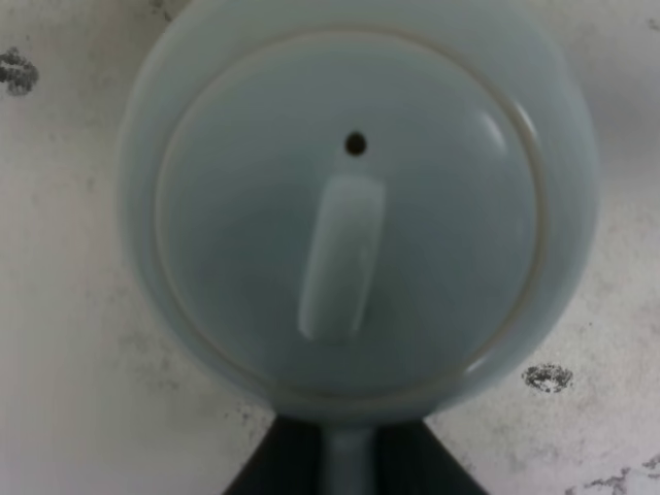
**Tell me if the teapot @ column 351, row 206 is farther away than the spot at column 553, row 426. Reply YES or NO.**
NO

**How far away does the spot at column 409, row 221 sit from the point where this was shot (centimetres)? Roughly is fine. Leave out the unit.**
10

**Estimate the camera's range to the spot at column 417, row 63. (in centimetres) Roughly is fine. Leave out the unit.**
10

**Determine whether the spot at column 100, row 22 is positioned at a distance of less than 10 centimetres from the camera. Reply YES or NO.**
NO

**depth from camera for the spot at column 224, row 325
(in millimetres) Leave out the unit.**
108

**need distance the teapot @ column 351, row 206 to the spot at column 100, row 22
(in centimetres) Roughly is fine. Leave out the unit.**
9

